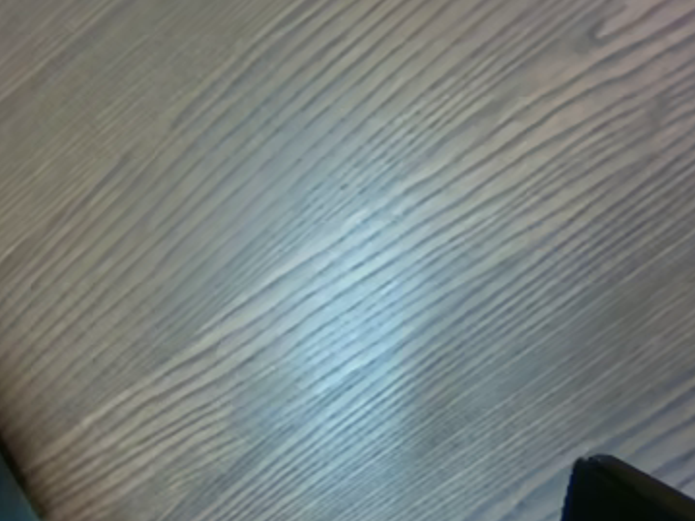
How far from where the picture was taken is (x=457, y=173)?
353mm

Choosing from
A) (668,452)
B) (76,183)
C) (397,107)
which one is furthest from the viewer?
(76,183)

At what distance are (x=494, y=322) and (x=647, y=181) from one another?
105 millimetres

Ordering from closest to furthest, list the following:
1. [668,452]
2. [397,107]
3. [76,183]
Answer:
[668,452] → [397,107] → [76,183]

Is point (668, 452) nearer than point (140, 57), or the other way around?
point (668, 452)

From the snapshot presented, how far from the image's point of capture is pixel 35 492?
1.232ft

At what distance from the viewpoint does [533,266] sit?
34.3 centimetres

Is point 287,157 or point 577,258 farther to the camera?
point 287,157

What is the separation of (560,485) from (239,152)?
9.93 inches

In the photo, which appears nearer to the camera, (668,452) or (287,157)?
(668,452)

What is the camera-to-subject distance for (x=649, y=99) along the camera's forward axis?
34.2 cm

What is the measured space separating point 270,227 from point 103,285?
4.49 inches

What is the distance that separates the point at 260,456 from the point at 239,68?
231 mm

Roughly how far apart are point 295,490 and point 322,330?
0.299 feet

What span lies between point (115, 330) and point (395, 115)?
0.213 meters

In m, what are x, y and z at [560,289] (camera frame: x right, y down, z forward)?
(0.109, 0.015, 0.340)

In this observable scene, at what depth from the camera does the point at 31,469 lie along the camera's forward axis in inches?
14.84

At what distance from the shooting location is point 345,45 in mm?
371

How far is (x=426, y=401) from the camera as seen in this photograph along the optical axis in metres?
0.344

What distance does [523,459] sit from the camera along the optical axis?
33.5 cm

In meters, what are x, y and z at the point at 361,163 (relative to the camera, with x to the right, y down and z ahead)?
(0.007, -0.055, 0.363)

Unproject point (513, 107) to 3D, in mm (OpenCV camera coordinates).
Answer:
(89, -83, 352)

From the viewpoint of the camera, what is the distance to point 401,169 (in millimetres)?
358
